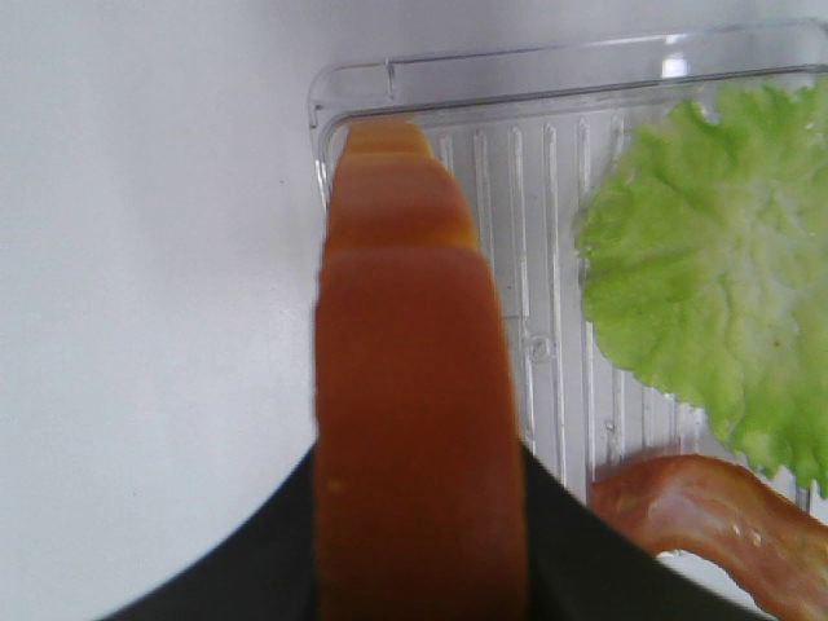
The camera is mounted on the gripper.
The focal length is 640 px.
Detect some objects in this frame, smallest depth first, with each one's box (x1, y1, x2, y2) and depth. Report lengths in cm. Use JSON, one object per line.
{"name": "green lettuce", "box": [577, 79, 828, 496], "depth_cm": 19.6}
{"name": "clear plastic tray", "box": [309, 21, 828, 499], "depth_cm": 20.6}

